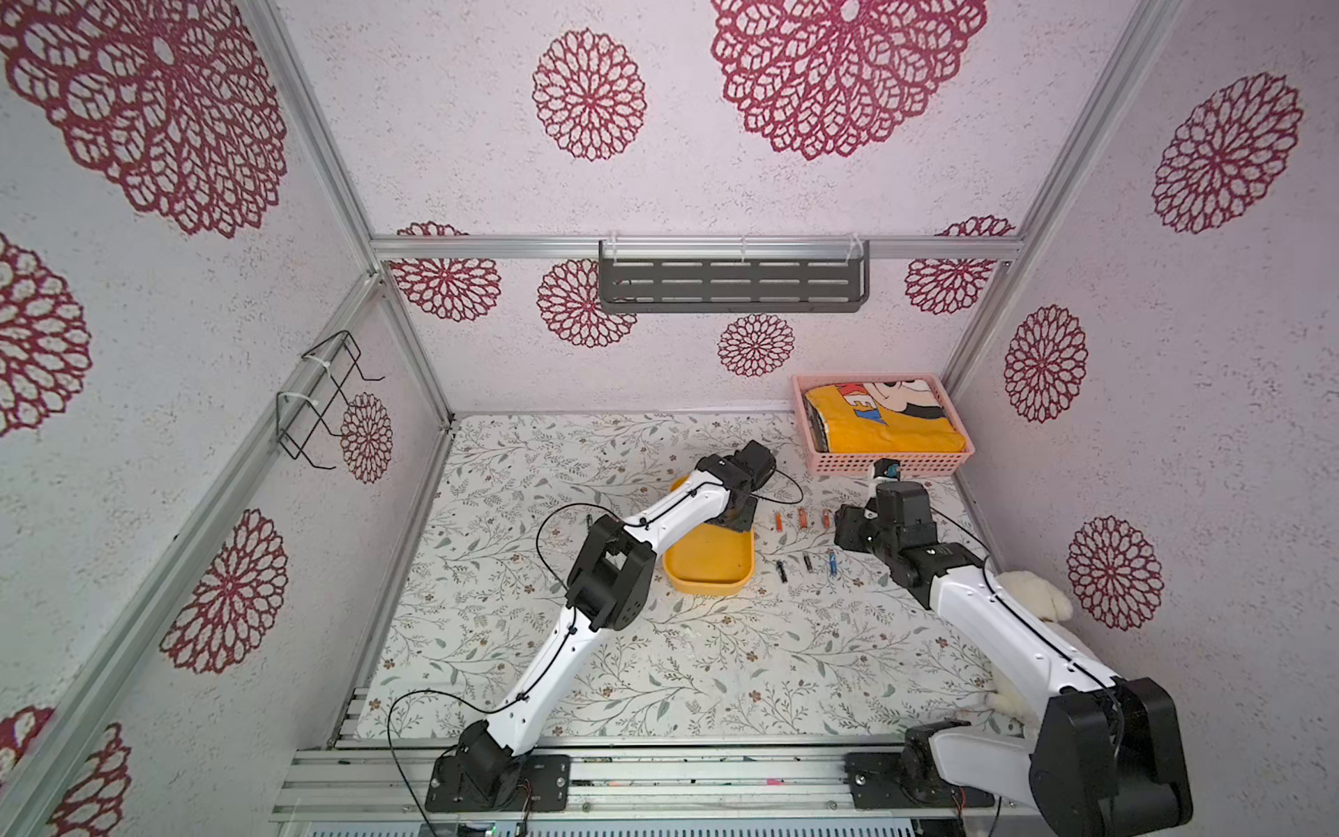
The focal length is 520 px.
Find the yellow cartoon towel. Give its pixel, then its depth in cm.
(886, 416), 113.2 cm
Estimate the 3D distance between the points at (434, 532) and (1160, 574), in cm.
119.6
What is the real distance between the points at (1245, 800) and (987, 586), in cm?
43.2
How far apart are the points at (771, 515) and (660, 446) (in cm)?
29.8
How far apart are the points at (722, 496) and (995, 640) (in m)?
0.365
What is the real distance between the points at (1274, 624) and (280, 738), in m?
1.262
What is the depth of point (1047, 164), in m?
0.866
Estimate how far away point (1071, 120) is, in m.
0.818
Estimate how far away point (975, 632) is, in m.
0.546
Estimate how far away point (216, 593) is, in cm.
64.9
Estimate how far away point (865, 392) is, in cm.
117.6
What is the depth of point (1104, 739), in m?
0.409
